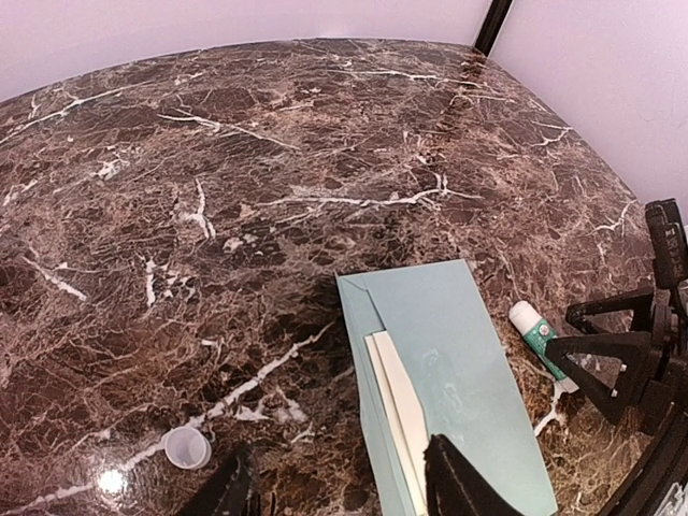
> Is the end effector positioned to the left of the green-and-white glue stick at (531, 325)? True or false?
true
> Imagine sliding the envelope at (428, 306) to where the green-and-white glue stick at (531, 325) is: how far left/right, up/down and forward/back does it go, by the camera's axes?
right 86 mm; down 17 mm; back 7 mm
